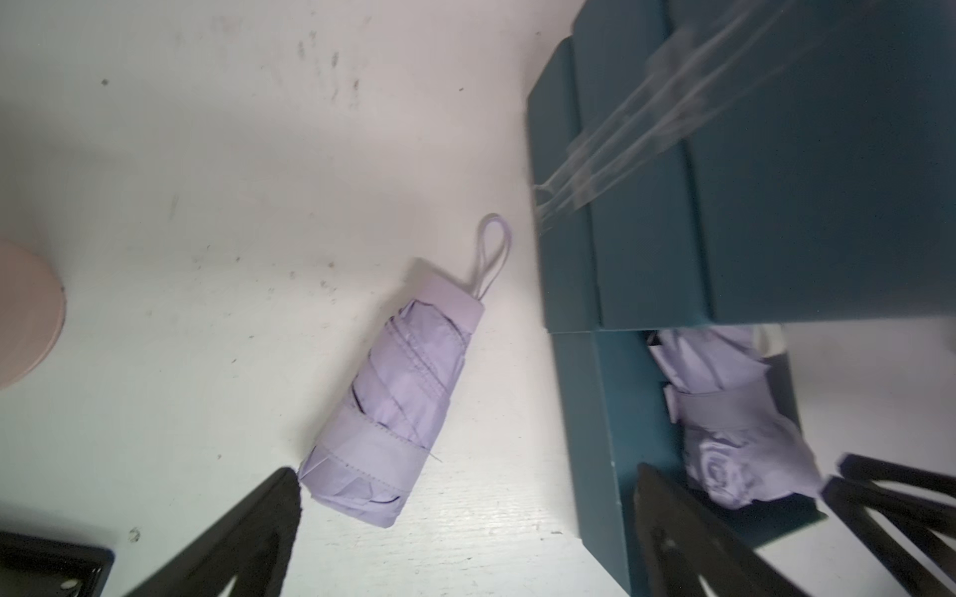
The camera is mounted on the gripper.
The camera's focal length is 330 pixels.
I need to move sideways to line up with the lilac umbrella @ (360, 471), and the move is 7.0 centimetres to the left.
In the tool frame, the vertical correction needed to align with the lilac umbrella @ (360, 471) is 9.9 centimetres down.
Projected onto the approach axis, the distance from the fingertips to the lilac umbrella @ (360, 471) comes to 7.9 centimetres.
